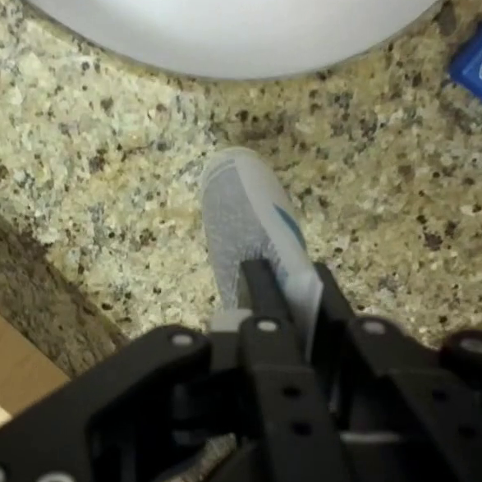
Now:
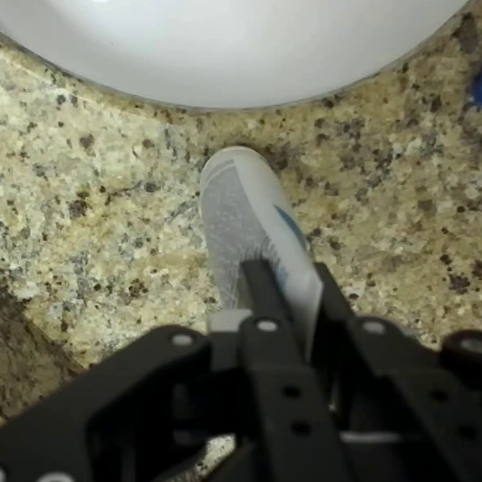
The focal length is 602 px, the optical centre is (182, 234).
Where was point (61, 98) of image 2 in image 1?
[85, 64]
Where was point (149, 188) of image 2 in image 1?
[161, 147]
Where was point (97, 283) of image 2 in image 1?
[111, 231]
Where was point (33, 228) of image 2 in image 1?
[56, 180]
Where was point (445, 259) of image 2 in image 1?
[421, 218]
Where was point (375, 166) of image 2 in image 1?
[361, 134]
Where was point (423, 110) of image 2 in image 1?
[405, 85]
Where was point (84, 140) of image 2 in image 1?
[104, 103]
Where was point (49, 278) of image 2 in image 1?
[69, 226]
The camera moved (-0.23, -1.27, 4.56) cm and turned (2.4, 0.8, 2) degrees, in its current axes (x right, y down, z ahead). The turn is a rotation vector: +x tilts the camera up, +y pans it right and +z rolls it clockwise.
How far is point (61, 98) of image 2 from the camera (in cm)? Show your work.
Same point in image 1: (85, 64)
Lens distortion: small
With the camera's turn undone = (85, 64) rotated by (-2.4, -0.8, -2) degrees = (72, 94)
Disparity in x = 72 - 61 = 11 px
Pixels from centre = 72 - 182 = -110 px
Depth = (focal length · move right - pixels from centre · move ahead) / disparity = (602 · (-0.23) - (-110) · 4.56) / 11 = (-138.46 - (-501.6)) / 11 = 363.14 / 11 = 33.0 cm
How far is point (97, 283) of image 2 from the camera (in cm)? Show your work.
Same point in image 1: (111, 231)
Lens distortion: small
With the camera's turn undone = (111, 231) rotated by (-2.4, -0.8, -2) degrees = (103, 259)
Disparity in y = 259 - 283 = -24 px
Pixels from centre = 259 - 234 = 25 px
Depth = (focal length · move down - pixels from centre · move ahead) / disparity = (602 · (-1.27) - 25 · 4.56) / (-24) = (-764.54 - 114) / (-24) = -878.54 / (-24) = 36.6 cm
